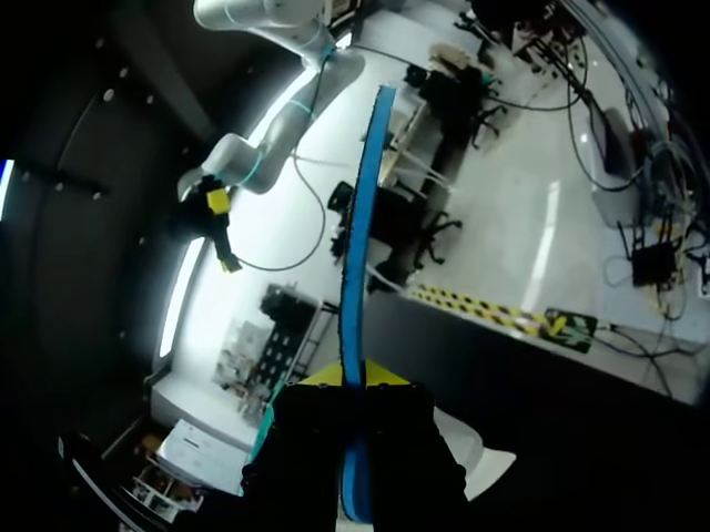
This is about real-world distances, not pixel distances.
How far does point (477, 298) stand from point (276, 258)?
2.387m

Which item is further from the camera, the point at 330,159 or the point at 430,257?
the point at 330,159

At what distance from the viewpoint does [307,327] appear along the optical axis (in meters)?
2.583

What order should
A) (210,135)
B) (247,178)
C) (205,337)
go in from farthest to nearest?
(205,337) > (210,135) > (247,178)

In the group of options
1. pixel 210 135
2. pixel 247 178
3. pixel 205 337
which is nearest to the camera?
pixel 247 178

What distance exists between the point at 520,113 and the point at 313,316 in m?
3.118

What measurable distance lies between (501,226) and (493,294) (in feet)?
1.663

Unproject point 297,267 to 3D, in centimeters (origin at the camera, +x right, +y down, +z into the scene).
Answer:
(-75.4, -6.5, 291.5)

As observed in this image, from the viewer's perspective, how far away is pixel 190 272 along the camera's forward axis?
2.460 meters

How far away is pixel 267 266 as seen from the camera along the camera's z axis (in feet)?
9.417

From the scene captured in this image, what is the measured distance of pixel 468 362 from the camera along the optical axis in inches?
9.36

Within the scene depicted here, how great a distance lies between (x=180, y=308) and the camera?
8.160 feet

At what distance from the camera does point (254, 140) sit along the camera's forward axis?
2.450 meters

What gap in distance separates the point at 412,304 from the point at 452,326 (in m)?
0.156

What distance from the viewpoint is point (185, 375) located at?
277.5 centimetres

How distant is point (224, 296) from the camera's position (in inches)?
110.98

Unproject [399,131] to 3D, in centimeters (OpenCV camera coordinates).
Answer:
(63.5, -211.2, 300.1)

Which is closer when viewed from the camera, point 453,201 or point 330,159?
point 453,201

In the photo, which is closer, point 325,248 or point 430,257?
point 430,257

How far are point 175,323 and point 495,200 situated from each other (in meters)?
3.900

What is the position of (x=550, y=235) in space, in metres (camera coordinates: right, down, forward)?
(1.020, -0.197, 0.914)

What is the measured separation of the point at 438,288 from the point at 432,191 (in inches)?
69.74

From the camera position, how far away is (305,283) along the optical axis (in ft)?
9.630
